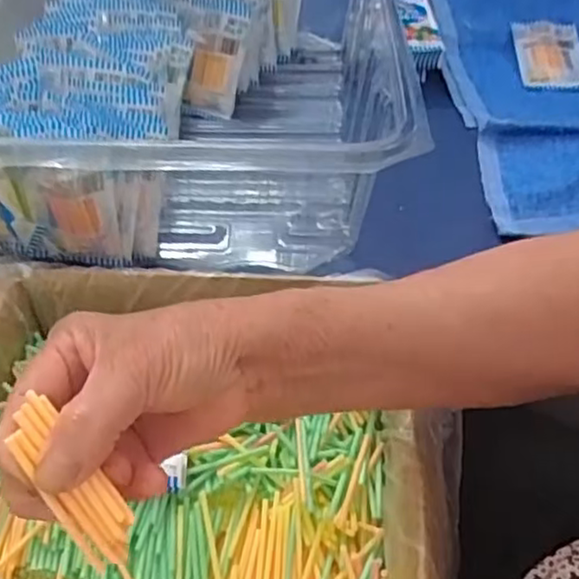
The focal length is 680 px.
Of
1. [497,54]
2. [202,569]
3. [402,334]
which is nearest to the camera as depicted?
[402,334]

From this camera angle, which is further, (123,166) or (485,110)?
(485,110)

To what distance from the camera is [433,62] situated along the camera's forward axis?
68.5 centimetres

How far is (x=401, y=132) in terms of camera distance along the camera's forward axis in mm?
405

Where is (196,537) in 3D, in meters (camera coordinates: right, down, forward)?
(-0.057, 0.149, 0.405)

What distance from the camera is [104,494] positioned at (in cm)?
25.0

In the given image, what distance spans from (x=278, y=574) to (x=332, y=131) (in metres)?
0.395

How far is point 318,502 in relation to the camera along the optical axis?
412 millimetres

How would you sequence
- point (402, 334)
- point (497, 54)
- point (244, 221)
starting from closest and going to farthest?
point (402, 334) → point (244, 221) → point (497, 54)

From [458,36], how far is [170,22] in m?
0.298

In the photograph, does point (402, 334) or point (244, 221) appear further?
point (244, 221)

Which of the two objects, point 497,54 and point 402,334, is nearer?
point 402,334

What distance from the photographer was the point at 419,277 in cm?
34.0

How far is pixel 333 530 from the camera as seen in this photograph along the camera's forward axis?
1.301 ft

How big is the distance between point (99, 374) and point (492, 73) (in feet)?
1.902

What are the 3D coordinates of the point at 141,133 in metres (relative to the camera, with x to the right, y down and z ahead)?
(-0.107, -0.112, 0.482)

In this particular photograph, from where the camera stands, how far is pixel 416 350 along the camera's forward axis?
1.048 ft

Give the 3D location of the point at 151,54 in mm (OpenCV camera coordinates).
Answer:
(-118, -201, 576)

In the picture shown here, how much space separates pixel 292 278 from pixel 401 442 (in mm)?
136

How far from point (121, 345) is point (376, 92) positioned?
27.6 centimetres

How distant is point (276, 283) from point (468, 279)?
0.152 meters

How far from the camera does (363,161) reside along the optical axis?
1.292 feet

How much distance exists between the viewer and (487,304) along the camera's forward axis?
328mm
